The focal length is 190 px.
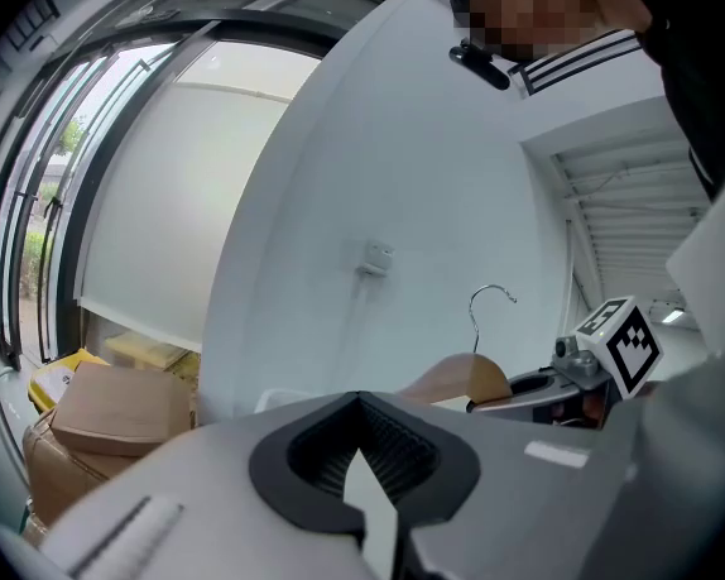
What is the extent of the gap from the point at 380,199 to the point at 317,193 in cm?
18.1

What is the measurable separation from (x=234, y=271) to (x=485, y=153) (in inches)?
44.39

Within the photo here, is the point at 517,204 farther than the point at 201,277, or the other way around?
the point at 517,204

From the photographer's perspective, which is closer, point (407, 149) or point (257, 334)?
point (257, 334)

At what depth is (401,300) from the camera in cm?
56.2

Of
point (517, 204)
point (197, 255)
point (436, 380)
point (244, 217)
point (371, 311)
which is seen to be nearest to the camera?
point (436, 380)

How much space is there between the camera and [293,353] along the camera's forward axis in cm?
45.4

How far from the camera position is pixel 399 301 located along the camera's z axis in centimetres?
56.1

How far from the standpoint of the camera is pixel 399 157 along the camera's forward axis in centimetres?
54.8

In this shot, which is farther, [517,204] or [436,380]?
[517,204]

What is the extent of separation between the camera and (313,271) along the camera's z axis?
468 mm

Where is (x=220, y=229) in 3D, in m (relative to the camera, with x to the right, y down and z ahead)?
(-0.564, -0.249, 0.642)

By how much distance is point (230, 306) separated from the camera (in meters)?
0.386

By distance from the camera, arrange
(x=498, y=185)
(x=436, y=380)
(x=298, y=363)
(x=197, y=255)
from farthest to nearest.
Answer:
(x=498, y=185)
(x=197, y=255)
(x=298, y=363)
(x=436, y=380)

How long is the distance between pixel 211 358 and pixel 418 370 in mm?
609

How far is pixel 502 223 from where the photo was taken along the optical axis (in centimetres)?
76.6

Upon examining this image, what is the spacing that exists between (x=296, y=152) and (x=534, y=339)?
63.43 inches

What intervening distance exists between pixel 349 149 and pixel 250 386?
2.299 ft

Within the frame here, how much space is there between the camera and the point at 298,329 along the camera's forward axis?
0.458m

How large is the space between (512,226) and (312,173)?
0.955 metres

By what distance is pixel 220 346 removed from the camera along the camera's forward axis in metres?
0.376

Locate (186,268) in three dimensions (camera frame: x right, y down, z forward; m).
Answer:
(-0.709, -0.097, 0.605)

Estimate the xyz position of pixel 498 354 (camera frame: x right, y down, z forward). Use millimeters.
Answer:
(678, 313, 802)
